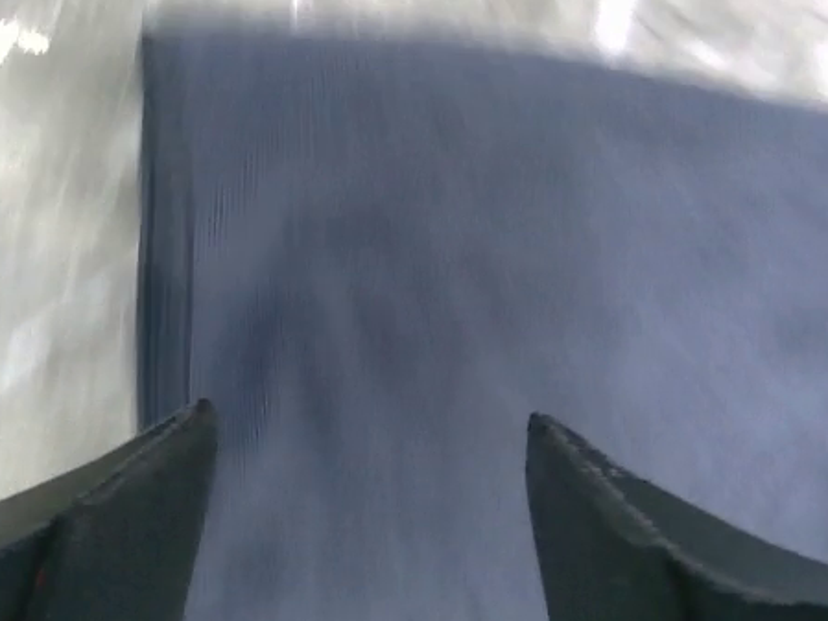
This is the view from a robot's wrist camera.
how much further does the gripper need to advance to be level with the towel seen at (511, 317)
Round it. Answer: 7 centimeters along the approach axis.
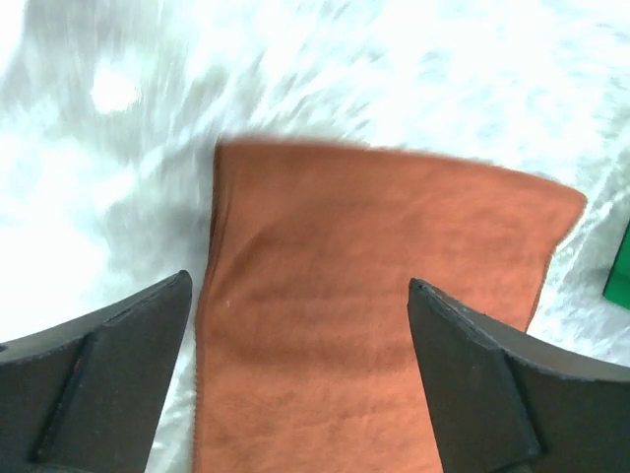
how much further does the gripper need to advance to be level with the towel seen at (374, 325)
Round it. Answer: 5 centimeters along the approach axis.
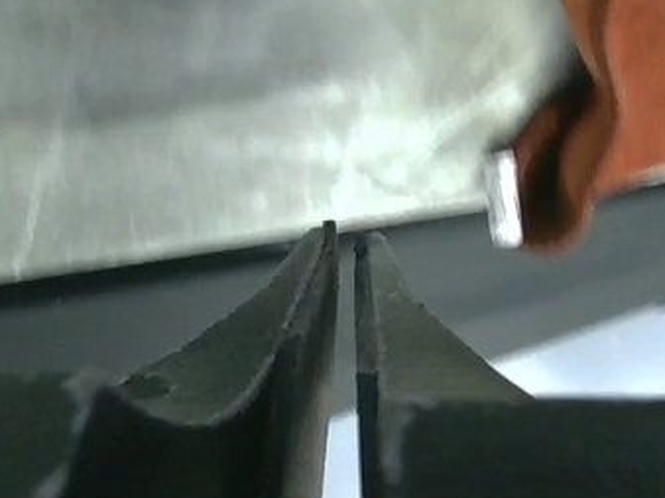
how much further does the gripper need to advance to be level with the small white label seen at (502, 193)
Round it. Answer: 6 centimeters along the approach axis.
